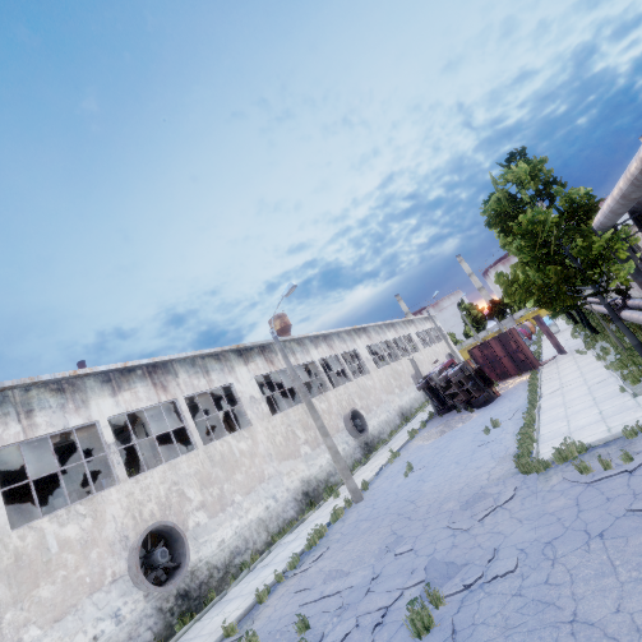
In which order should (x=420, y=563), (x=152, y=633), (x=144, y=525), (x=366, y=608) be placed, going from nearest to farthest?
(x=366, y=608), (x=420, y=563), (x=152, y=633), (x=144, y=525)

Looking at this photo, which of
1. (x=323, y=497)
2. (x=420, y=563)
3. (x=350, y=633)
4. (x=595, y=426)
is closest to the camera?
(x=350, y=633)

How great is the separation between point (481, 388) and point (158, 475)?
19.0 meters

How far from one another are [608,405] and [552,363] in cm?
1491

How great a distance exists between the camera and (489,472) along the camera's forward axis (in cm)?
1378

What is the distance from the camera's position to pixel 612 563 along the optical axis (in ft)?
22.4

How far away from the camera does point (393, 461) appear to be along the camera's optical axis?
78.4 ft

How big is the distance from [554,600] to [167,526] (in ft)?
43.6

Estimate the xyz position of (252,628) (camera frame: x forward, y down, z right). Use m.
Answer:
(10.56, 7.64, -1.77)

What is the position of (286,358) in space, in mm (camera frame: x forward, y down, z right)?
(20445, 1816, -1794)

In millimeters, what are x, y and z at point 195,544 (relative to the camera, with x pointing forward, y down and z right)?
(16655, 8933, -5087)

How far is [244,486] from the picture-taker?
20.1 metres

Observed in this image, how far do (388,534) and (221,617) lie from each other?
20.3 ft

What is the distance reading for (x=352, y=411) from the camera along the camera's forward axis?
31416 mm

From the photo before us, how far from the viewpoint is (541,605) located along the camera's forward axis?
6.72 m

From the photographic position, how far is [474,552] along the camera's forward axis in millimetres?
9367

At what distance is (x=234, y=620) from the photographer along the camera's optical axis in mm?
12366

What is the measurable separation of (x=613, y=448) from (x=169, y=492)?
15.3 meters

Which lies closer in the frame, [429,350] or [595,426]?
[595,426]

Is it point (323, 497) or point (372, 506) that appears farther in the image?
point (323, 497)

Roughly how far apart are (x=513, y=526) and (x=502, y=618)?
300 centimetres

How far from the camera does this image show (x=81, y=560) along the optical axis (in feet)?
43.5

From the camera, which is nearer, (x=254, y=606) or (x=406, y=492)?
(x=254, y=606)
